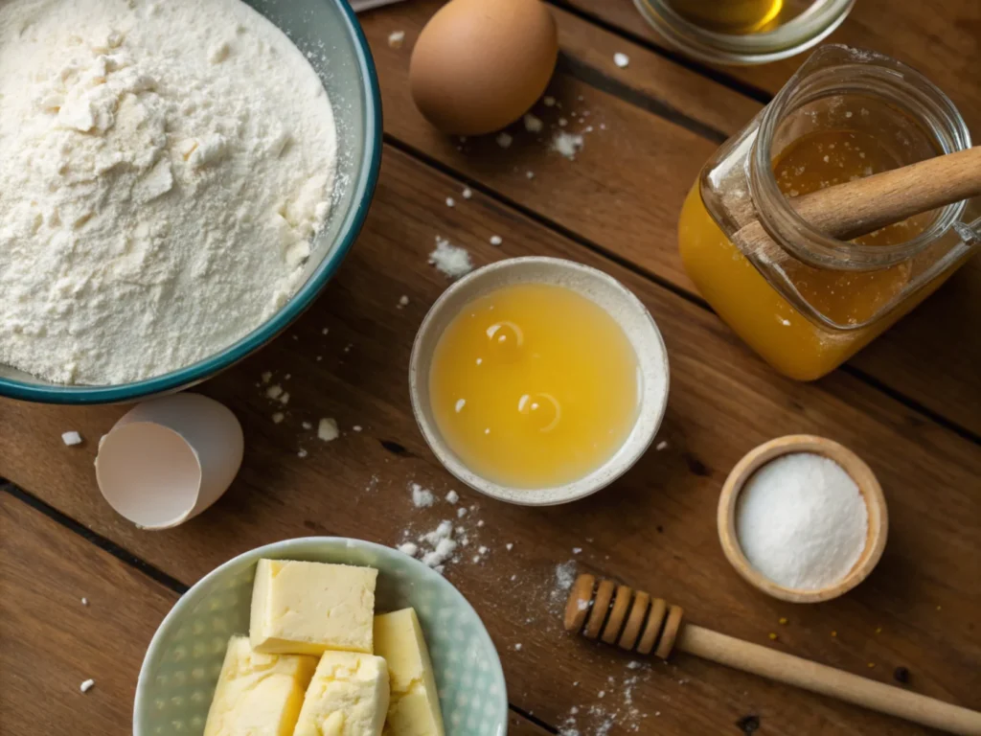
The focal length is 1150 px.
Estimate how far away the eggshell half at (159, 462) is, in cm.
41.4
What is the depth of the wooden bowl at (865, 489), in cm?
41.6
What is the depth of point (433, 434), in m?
0.42
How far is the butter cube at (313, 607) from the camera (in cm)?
38.3
